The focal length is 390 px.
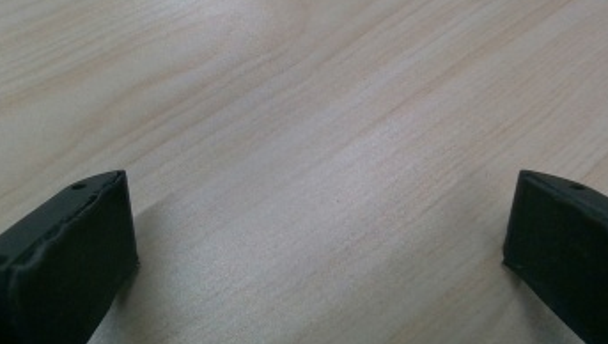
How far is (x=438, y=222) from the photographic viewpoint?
10.6 centimetres

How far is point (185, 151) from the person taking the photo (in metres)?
0.111

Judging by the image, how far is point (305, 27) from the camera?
13.3 centimetres

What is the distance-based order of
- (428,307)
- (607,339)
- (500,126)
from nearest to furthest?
(607,339) < (428,307) < (500,126)

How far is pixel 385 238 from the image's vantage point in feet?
0.339

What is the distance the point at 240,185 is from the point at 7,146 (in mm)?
71

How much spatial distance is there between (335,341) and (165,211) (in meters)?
0.055

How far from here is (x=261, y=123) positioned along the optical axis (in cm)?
11.6

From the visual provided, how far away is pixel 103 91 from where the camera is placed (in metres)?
0.118

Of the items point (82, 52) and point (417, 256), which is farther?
point (82, 52)

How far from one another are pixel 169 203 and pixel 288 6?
82 mm

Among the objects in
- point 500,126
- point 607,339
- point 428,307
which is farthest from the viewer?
point 500,126

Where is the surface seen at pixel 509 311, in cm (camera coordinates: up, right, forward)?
(-3.4, 5.0, 9.7)

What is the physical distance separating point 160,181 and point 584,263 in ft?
0.317

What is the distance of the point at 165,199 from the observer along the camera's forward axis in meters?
0.104

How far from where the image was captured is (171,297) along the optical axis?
0.094 meters

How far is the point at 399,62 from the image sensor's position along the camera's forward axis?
0.129 m

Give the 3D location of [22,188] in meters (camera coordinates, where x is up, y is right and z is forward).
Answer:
(-0.005, -0.079, 0.103)

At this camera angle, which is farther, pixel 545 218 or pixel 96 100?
pixel 96 100

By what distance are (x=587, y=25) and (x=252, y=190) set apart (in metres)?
0.132

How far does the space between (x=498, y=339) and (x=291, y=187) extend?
6.2cm

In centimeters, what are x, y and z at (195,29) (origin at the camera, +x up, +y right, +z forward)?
(5.0, -3.8, 13.1)
